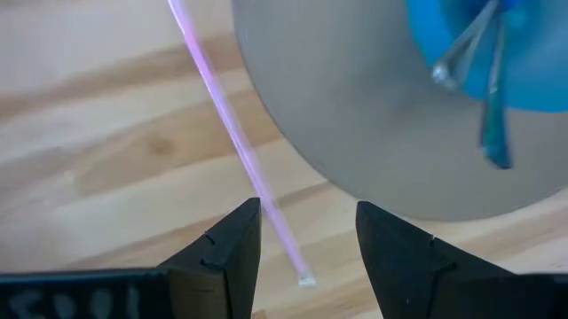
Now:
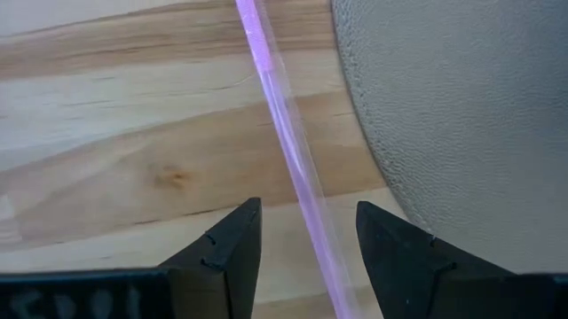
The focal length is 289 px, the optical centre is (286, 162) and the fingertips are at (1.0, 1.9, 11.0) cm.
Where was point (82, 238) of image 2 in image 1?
[115, 189]
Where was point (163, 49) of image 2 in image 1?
[151, 76]
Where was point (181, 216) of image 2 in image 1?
[172, 169]
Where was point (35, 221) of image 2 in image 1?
[86, 183]
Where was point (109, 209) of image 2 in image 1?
[130, 170]
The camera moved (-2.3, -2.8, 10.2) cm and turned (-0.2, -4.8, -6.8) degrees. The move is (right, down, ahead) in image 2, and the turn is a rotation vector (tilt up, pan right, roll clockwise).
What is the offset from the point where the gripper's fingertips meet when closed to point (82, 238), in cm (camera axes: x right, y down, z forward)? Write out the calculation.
Same point in image 1: (115, 189)
Lens distortion: small
Corrected for the turn = (115, 189) rotated by (0.2, 4.8, 6.8) degrees = (144, 169)
Shift in y = 169 - 238 = -69 px
Pixels from centre = 169 - 162 = 7 px
Depth = (focal length * move down - pixels from centre * move ahead) / shift = (289 * (-2.8) - 7 * 10.2) / (-69) = (-809.2 - 71.4) / (-69) = -880.6 / (-69) = 12.8 cm
Right of the camera: about -9.2 cm
Down from the camera: about 3.5 cm
From the fingertips = (right, down, depth) - fingertips = (-9.2, 3.5, 12.8) - (1.0, 1.9, 11.0) = (-10.2, 1.6, 1.8) cm
Between the fingers? no
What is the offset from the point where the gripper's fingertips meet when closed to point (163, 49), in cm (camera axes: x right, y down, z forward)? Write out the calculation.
Same point in image 1: (151, 76)
Lens distortion: small
Corrected for the turn = (151, 76) rotated by (0.2, 4.8, 6.8) degrees = (190, 64)
Shift in x = 190 - 163 = 27 px
Pixels from centre = 190 - 286 = -96 px
Depth = (focal length * move right - pixels from centre * move ahead) / shift = (289 * (-2.3) - (-96) * 10.2) / 27 = (-664.7 - (-979.2)) / 27 = 314.5 / 27 = 11.6 cm
Right of the camera = (x - centre x) * depth / focal length = (163 - 286) * 11.6 / 289 = -4.9 cm
Down from the camera = (y - centre y) * depth / focal length = (49 - 162) * 11.6 / 289 = -4.5 cm
From the fingertips = (right, down, depth) - fingertips = (-4.9, -4.5, 11.6) - (1.0, 1.9, 11.0) = (-5.9, -6.4, 0.6) cm
Between the fingers? no
